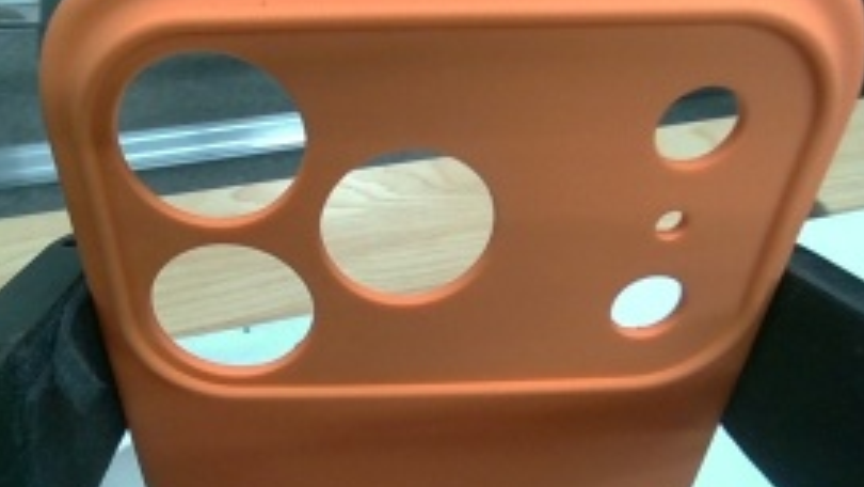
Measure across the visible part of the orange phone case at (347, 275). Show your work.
Actual size ≈ 7.5 cm
Edge pixels: (88, 275), (779, 275)
Size in pixels = 779 - 88 = 691 px
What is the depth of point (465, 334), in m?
0.08
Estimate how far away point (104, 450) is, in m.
0.08
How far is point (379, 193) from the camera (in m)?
0.41
